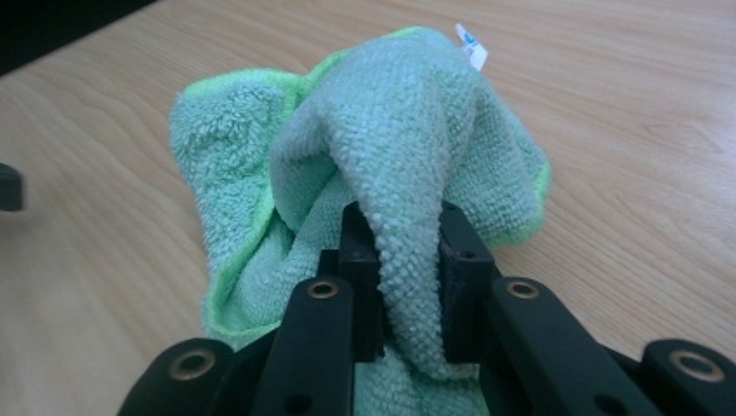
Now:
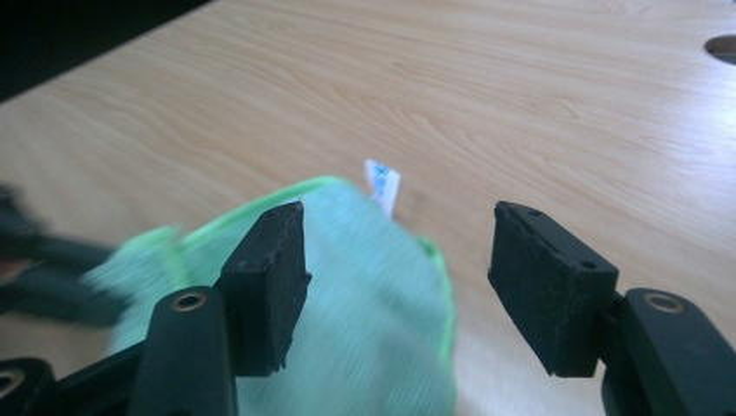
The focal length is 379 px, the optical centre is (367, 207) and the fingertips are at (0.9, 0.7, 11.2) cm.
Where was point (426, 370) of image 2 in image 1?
out of view
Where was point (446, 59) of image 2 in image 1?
[512, 52]
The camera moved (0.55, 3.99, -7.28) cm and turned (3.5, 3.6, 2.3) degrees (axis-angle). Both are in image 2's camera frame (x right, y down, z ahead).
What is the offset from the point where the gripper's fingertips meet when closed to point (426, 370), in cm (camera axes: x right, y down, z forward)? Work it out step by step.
Same point in image 1: out of view, so can't triangulate
Depth ≈ 14.7 cm
Right of the camera = (x − centre x) × depth / focal length = (426 − 367) × 14.7 / 379 = 2.3 cm
Down from the camera = (y − centre y) × depth / focal length = (370 − 207) × 14.7 / 379 = 6.3 cm
From the fingertips = (right, down, depth) − fingertips = (2.3, 6.3, 14.7) − (0.9, 0.7, 11.2) = (1.4, 5.6, 3.5) cm
Between the fingers? no
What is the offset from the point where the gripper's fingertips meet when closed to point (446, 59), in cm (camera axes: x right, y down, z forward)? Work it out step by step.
Same point in image 1: (512, 52)
Lens distortion: small
Without the rotation = (512, 52) rotated by (-3.5, -3.6, -2.3) degrees = (477, 76)
Shift in x = 477 − 446 = 31 px
Pixels from centre = 477 − 367 = 110 px
Depth = (focal length × move right − pixels from centre × move ahead) / shift = (379 × 0.55 − 110 × (-7.28)) / 31 = (208.45 − (-800.8)) / 31 = 1009.25 / 31 = 32.6 cm
Right of the camera = (x − centre x) × depth / focal length = (446 − 367) × 32.6 / 379 = 6.8 cm
Down from the camera = (y − centre y) × depth / focal length = (59 − 207) × 32.6 / 379 = -12.7 cm
From the fingertips = (right, down, depth) − fingertips = (6.8, -12.7, 32.6) − (0.9, 0.7, 11.2) = (5.9, -13.4, 21.4) cm
Between the fingers? no
